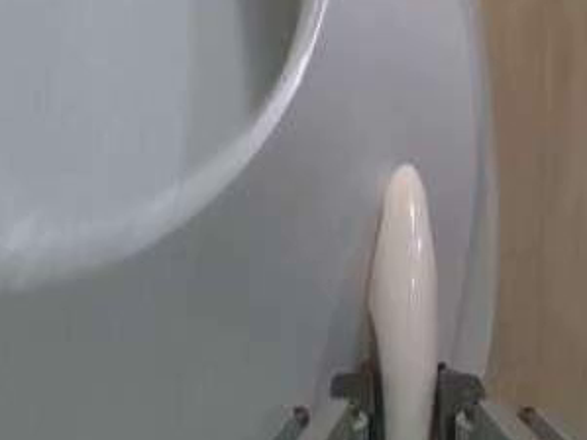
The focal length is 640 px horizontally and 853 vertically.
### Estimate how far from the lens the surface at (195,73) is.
26.6 centimeters.

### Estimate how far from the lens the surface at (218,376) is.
19.0 centimeters.

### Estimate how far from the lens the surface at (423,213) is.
20.6 centimeters.

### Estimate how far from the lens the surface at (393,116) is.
22.2 centimeters.

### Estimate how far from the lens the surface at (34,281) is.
15.3 centimeters.

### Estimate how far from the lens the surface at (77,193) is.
23.3 centimeters.

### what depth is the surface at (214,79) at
I'd estimate 26.8 centimeters.

